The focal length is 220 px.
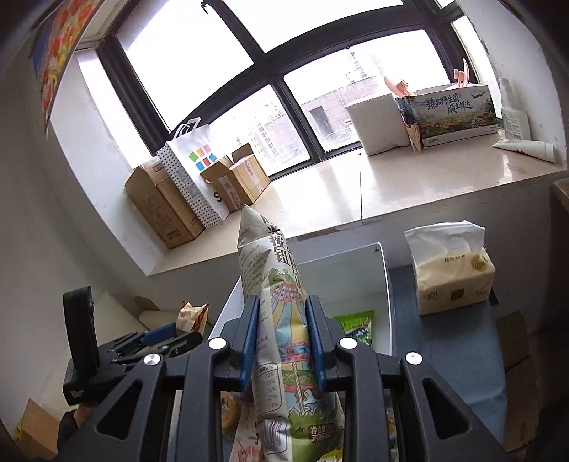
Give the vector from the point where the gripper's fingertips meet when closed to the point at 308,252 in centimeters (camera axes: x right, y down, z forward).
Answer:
(5.8, -2.3, 33.8)

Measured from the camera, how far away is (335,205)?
1.560 ft

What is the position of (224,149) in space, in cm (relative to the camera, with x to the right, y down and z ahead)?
(-27.3, -46.6, 96.7)

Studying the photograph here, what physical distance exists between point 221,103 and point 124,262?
2.909 ft

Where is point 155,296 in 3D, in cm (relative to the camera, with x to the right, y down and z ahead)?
(-64.8, 26.1, 97.6)

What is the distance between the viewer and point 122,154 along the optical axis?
2.650 feet

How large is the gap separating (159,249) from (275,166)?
0.685 m

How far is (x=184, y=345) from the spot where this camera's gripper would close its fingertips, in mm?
142

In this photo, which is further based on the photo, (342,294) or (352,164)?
(352,164)

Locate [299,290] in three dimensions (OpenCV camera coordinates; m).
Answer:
(0.010, 0.024, 0.116)

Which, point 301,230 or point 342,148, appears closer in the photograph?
point 301,230

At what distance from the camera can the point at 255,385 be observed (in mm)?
83

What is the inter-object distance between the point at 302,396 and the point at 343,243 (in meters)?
0.376

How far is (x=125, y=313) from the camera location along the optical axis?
1047mm

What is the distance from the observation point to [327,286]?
39.5 cm

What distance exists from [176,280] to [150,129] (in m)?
0.885

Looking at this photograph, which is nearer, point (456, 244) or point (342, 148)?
point (456, 244)

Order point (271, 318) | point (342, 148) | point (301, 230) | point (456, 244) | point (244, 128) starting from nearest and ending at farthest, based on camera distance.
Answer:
point (271, 318) → point (456, 244) → point (301, 230) → point (342, 148) → point (244, 128)

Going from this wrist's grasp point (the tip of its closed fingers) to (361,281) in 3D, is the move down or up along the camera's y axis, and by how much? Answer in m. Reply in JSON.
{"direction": "down", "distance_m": 0.028}

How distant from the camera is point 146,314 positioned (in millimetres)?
1123

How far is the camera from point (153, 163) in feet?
2.420

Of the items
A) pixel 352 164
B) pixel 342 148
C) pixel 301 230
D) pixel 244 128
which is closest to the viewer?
pixel 301 230

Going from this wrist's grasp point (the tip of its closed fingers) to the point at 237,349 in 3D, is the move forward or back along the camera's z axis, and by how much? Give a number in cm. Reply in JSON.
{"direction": "back", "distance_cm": 5.5}

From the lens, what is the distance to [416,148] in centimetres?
51.0

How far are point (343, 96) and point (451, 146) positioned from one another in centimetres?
47.8

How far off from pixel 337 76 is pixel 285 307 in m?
0.903

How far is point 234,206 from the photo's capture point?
0.867 metres
